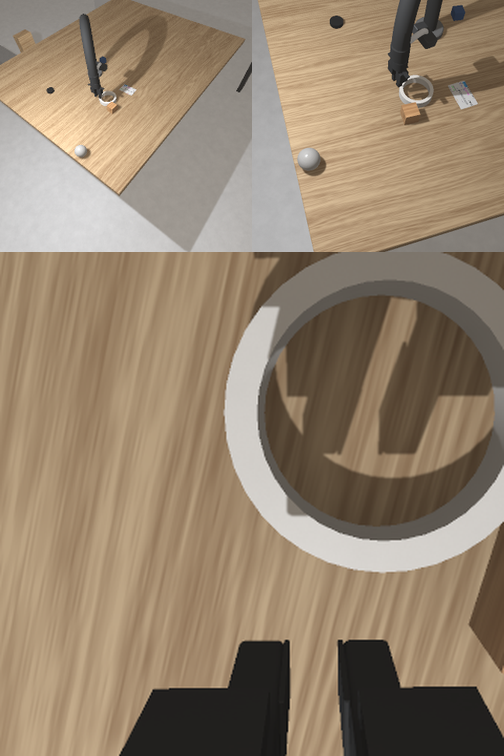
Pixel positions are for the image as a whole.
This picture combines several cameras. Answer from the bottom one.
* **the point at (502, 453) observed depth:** 18.4 cm
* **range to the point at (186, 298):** 20.6 cm
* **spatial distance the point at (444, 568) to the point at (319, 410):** 6.9 cm
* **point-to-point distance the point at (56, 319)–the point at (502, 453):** 15.0 cm
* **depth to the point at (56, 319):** 21.2 cm
